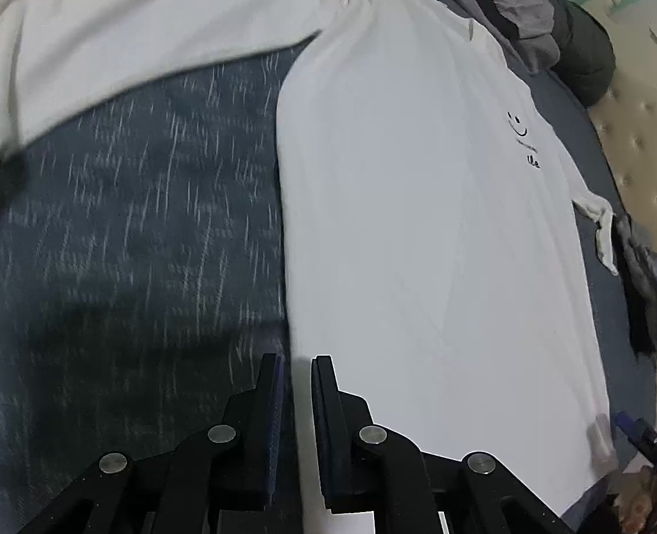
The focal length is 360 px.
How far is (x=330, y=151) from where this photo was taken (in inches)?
7.22

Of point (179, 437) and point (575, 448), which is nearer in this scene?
point (179, 437)

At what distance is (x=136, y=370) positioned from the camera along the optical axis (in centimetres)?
11.1

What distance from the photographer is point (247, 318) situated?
14.2 cm

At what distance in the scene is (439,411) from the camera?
0.184m

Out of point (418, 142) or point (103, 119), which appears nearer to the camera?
point (103, 119)

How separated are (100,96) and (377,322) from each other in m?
0.167

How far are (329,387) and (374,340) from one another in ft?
0.239

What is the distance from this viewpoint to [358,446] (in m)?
0.075

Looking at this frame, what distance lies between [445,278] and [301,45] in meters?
0.173

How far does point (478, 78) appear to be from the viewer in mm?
367

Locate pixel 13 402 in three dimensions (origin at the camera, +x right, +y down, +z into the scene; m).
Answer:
(-0.106, 0.047, 0.080)

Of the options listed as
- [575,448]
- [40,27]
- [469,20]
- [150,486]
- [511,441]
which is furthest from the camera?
[469,20]

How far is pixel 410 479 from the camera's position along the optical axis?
0.063 meters

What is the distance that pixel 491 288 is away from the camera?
0.805ft

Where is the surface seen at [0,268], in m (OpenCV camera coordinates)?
(-0.116, 0.000, 0.087)

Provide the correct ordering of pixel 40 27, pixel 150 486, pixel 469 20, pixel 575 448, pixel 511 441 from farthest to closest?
pixel 469 20 → pixel 575 448 → pixel 511 441 → pixel 40 27 → pixel 150 486

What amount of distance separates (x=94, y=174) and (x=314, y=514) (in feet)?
0.553

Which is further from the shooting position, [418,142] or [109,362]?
[418,142]

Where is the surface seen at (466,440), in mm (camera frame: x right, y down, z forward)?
(89, 107, 193)

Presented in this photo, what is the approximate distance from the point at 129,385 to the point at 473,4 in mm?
760

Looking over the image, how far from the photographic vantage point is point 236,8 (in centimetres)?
16.4
